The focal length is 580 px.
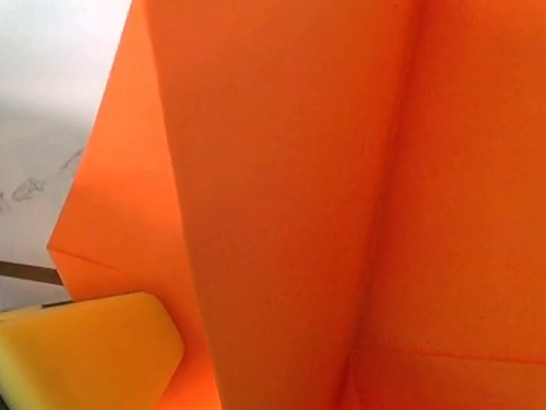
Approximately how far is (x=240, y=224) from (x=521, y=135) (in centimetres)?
5.1

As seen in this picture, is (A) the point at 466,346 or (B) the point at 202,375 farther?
(B) the point at 202,375

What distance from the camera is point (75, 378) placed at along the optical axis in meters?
0.09

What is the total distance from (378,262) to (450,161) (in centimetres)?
2.1

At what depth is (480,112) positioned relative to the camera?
95 mm

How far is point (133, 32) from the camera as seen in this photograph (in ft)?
0.39

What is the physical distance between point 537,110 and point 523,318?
1.32 inches

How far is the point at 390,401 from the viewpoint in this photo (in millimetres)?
104

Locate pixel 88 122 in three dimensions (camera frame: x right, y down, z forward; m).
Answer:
(-0.042, -0.019, 0.132)

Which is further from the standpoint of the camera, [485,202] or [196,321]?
[196,321]

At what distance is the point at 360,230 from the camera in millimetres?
97

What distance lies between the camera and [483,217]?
96 mm

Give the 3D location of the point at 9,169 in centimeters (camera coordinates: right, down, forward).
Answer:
(-6.6, -0.9, 14.3)

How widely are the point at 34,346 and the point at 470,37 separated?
0.280 feet

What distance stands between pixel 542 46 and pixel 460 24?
0.01 m

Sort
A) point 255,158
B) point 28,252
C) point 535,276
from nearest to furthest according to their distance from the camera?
point 255,158
point 535,276
point 28,252

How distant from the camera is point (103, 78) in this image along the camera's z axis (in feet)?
0.42

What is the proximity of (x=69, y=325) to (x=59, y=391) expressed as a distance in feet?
0.04

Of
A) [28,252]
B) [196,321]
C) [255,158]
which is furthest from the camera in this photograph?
[28,252]

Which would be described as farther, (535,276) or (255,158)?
(535,276)

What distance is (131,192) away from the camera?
0.12 meters

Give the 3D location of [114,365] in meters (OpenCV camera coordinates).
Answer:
(-0.028, 0.029, 0.101)

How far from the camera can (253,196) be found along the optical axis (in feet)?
0.23
